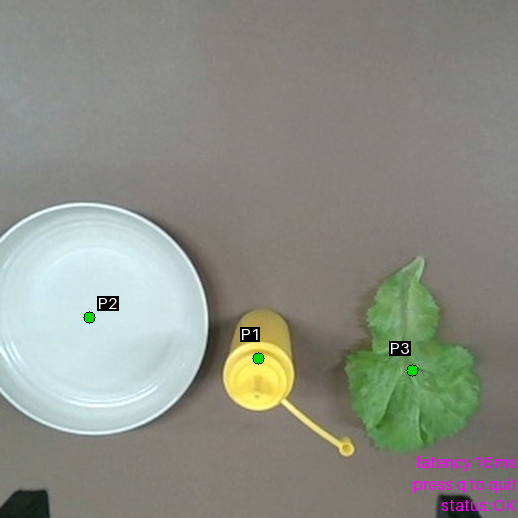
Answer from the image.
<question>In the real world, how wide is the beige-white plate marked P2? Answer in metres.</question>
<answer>0.199 metres.</answer>
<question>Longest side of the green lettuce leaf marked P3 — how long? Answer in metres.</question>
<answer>0.140 metres.</answer>
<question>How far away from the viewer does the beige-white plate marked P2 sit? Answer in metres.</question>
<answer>0.569 metres.</answer>
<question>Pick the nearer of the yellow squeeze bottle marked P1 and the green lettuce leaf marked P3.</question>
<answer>The yellow squeeze bottle.</answer>
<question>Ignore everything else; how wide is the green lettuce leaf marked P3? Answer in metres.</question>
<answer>0.094 metres.</answer>
